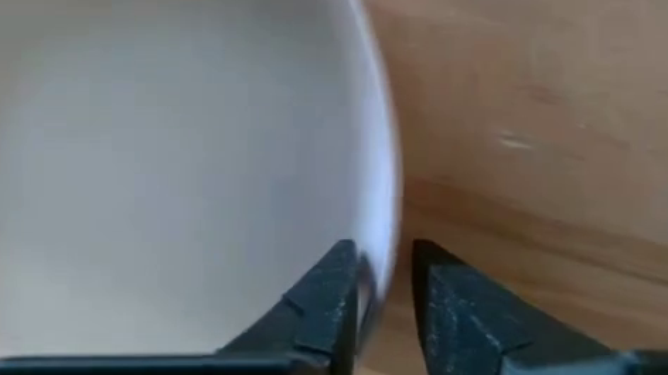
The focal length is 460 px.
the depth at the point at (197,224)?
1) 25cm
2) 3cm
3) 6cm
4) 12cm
4) 12cm
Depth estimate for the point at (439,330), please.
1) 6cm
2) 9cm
2) 9cm
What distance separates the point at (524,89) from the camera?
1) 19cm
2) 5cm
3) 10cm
3) 10cm
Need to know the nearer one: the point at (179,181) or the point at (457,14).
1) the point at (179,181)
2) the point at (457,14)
2) the point at (457,14)
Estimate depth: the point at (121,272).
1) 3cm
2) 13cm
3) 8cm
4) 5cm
2) 13cm
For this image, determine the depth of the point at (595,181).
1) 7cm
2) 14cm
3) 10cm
3) 10cm
